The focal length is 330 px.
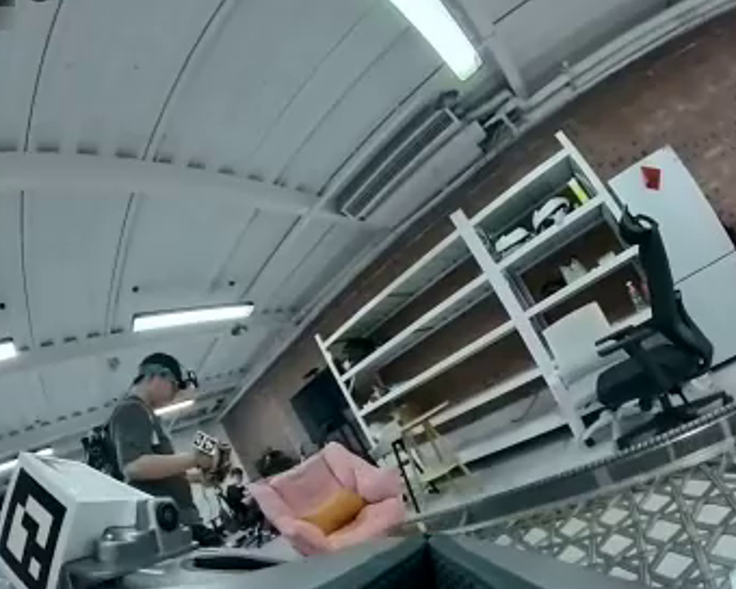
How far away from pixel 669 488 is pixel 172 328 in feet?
13.925

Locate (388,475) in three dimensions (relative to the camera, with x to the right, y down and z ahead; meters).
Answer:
(0.089, 0.969, 1.585)

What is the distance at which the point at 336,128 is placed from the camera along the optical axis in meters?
2.557

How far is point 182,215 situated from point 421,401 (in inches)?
114.27

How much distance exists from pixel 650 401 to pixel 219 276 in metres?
3.749

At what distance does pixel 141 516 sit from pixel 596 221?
3.091 m

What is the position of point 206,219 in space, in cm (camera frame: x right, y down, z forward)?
(-133.5, -65.1, 271.9)

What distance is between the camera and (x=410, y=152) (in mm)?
2781

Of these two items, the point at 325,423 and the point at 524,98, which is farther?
the point at 325,423

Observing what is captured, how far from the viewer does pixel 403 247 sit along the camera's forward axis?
12.290ft

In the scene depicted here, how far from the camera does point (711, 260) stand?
1.481 meters

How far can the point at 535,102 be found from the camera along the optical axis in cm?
248.4

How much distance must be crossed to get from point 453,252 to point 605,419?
1.864 metres

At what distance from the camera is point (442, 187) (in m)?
3.335

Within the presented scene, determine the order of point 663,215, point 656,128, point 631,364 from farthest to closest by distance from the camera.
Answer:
point 656,128 > point 663,215 > point 631,364

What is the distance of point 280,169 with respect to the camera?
2.678 metres

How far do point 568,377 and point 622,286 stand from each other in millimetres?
1056

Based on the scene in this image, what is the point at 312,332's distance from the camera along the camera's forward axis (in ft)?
15.399

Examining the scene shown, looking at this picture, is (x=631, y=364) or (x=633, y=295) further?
(x=633, y=295)

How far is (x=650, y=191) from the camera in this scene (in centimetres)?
174.3

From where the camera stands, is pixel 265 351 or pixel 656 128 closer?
pixel 656 128

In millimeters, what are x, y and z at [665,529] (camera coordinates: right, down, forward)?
(236, 176, 149)

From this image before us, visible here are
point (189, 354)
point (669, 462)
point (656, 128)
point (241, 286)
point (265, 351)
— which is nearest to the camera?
point (669, 462)
